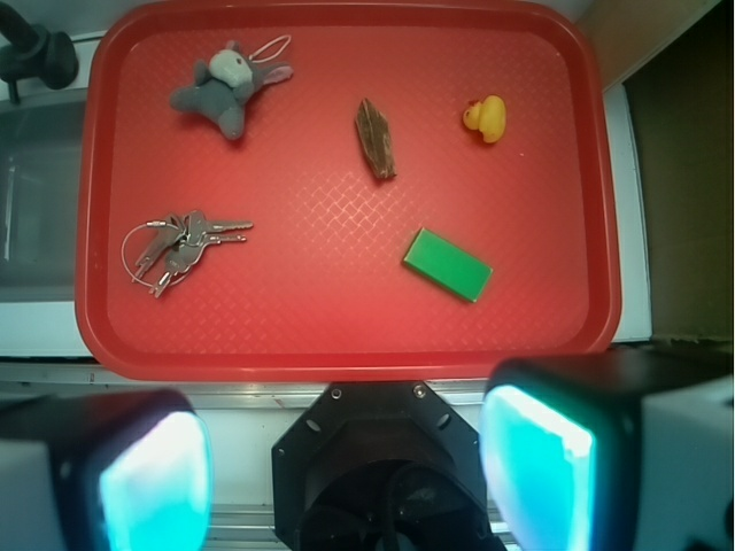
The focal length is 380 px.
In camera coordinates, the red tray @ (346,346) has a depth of 28.2 cm.
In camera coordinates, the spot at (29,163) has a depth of 29.8 cm.
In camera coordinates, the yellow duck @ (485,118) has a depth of 27.5 cm.
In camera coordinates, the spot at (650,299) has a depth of 29.6 cm.
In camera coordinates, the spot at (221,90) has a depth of 26.5 cm.
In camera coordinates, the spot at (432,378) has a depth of 27.2 cm.
